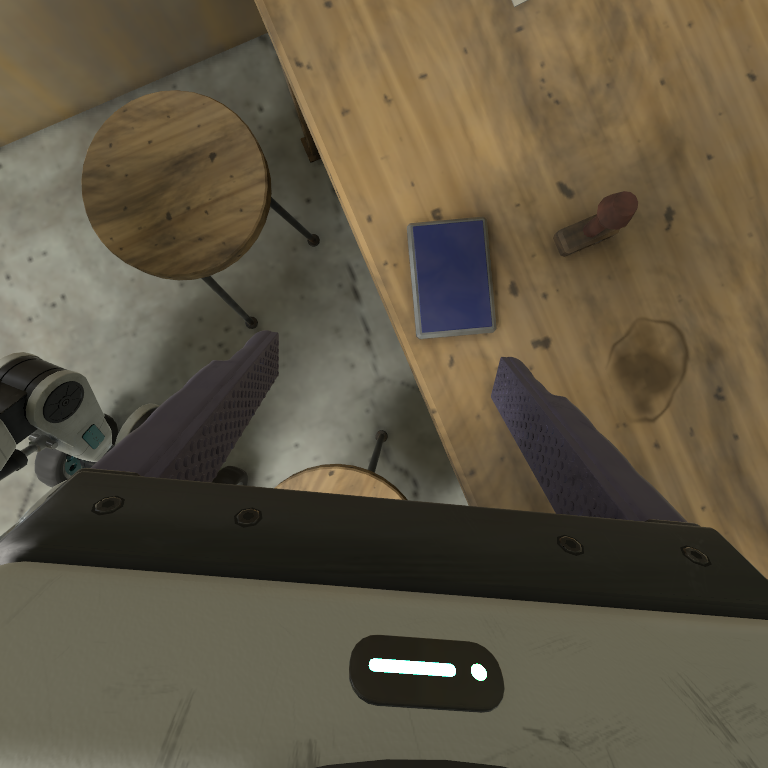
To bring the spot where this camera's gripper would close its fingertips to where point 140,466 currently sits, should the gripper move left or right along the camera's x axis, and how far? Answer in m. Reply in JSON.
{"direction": "left", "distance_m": 0.060}

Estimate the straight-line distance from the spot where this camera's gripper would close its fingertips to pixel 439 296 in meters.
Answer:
0.18

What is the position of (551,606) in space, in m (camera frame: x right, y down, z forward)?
(0.026, 0.034, 0.061)

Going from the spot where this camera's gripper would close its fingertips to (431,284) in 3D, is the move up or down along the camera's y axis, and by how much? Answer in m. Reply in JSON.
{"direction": "up", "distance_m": 0.083}

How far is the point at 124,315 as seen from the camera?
1.14m

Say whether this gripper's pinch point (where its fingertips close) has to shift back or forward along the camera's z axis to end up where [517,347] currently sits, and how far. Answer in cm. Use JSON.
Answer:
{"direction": "forward", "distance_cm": 17.6}

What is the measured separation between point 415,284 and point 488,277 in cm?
6.9

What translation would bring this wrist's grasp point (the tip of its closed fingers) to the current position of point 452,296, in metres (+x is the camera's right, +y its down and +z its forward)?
(0.062, -0.072, 0.163)

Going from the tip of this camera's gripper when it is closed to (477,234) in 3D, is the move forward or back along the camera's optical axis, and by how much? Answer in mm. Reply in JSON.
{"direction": "forward", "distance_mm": 162}

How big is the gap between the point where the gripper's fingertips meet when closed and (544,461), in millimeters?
92

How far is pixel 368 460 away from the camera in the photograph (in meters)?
1.14

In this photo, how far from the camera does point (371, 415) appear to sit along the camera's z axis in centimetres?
113.5

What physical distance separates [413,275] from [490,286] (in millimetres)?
73

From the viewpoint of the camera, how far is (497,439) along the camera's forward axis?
385 millimetres

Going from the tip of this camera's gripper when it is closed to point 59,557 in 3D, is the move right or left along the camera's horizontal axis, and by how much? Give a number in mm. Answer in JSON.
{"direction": "left", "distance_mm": 51}

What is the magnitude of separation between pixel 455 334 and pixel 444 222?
106 mm

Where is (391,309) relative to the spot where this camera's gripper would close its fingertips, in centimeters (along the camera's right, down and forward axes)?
(0.5, -6.3, 17.9)

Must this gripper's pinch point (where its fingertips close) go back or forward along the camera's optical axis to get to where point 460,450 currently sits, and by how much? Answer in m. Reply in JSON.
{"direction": "forward", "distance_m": 0.177}

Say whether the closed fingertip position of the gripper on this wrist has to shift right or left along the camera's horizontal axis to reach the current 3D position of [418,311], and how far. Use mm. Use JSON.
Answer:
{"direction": "right", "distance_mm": 30}

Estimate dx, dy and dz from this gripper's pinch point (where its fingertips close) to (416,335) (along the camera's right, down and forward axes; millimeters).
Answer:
(29, -36, 168)
